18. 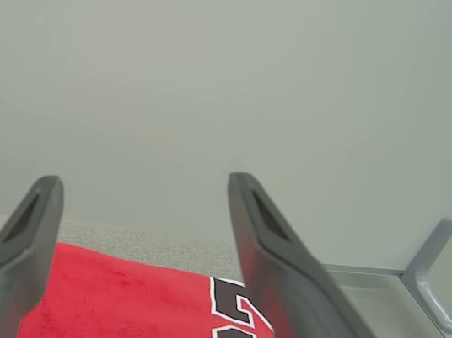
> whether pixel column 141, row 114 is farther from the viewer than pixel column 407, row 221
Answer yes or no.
no
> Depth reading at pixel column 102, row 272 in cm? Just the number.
26.5
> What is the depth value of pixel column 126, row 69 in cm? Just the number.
60.7
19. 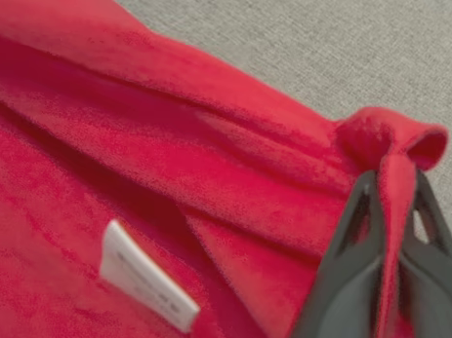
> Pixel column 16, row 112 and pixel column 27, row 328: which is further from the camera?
pixel column 16, row 112
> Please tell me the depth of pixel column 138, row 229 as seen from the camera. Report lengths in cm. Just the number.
15.5
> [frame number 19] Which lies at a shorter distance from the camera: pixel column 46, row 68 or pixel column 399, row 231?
pixel column 399, row 231
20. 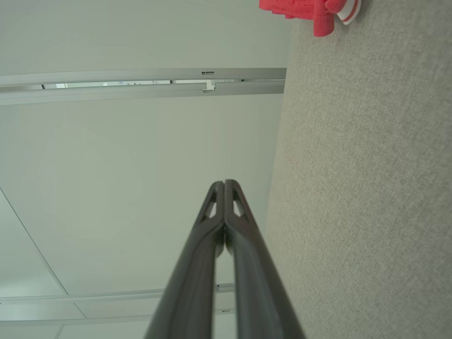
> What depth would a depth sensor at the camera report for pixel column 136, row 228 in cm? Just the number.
91.5
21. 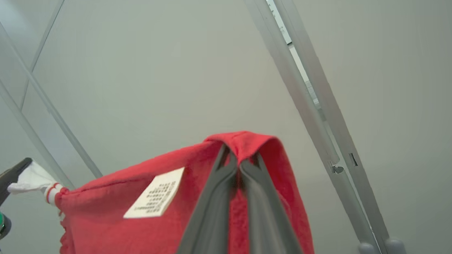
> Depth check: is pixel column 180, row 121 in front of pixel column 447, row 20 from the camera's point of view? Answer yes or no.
no
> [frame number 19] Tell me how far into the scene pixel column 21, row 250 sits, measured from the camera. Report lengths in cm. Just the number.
15.1
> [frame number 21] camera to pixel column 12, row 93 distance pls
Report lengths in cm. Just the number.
99.0
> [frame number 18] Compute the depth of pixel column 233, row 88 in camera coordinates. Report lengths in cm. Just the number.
67.5
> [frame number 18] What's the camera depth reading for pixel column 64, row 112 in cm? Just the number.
61.5
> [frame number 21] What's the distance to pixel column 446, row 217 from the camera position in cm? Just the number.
38.3
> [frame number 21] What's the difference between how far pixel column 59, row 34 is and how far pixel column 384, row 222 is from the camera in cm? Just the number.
22.5
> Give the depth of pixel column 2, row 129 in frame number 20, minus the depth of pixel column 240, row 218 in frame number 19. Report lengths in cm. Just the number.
52.2
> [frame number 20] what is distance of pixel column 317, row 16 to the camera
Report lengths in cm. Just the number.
19.2
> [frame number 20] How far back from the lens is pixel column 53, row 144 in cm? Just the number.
70.1
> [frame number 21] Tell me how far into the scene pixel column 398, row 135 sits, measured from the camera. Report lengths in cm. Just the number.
37.2
